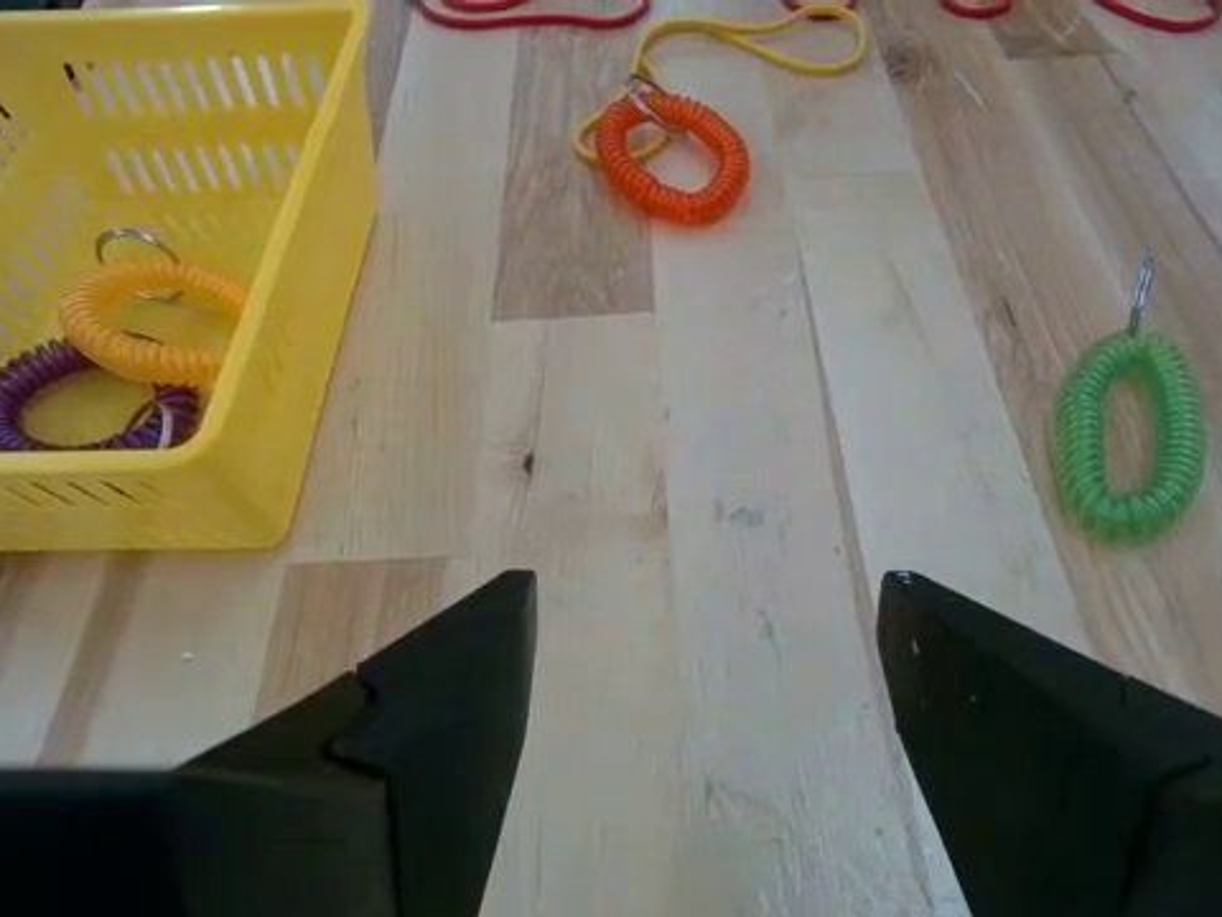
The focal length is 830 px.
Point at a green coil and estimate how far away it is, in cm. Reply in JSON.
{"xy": [1123, 518], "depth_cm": 18.6}
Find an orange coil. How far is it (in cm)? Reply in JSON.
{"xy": [693, 207], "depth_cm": 24.8}
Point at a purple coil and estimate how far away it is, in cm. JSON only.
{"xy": [166, 419], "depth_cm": 20.0}
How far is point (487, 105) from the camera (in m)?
0.291
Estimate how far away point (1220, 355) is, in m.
0.215
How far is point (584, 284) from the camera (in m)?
0.240
